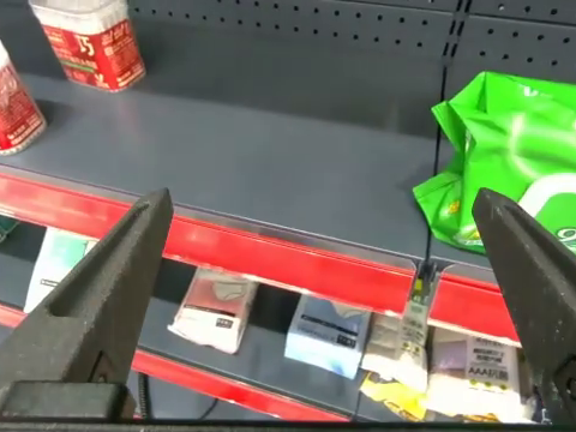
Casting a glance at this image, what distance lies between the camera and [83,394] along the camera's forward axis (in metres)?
0.061

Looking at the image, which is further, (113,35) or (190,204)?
(113,35)

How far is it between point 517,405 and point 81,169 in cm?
60.0

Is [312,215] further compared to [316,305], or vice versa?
[316,305]

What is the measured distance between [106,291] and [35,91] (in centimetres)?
44.3

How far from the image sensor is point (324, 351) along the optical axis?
624mm

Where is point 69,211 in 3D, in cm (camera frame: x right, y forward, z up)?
(-18.6, 33.4, 0.3)

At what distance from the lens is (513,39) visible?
0.415 meters

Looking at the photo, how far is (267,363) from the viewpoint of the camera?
25.38 inches

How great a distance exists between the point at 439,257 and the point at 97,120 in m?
0.338

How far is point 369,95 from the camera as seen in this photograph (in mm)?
405

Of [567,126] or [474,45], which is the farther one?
[474,45]

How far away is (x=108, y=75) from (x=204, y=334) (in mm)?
421

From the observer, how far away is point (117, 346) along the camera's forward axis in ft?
0.280

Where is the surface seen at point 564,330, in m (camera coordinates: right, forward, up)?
(0.057, 0.080, -0.024)

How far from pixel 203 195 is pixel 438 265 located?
18.4 cm

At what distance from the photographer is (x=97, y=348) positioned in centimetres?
7.7

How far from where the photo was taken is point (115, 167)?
34.1cm

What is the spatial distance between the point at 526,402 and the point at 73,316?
62.2 centimetres

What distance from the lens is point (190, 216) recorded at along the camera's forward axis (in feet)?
1.004

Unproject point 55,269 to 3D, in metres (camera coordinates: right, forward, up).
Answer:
(-0.405, 0.685, -0.093)

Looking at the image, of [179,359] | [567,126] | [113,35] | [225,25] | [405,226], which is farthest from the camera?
[179,359]

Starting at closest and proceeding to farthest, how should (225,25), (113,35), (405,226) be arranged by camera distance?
(405,226), (113,35), (225,25)
